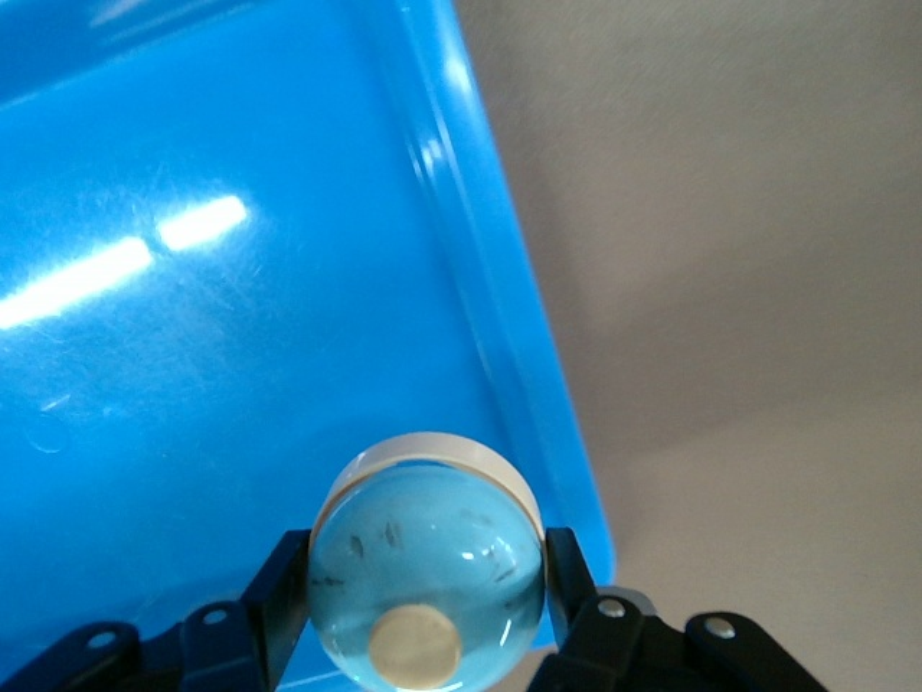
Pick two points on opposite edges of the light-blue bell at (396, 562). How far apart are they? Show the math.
Actual size ≈ 5.6 cm
Endpoints: (309, 562), (545, 562)
Apparent size = 545 - 309 = 236 px
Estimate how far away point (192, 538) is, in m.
0.231
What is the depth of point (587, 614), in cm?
10.9
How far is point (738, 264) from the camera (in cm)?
19.6
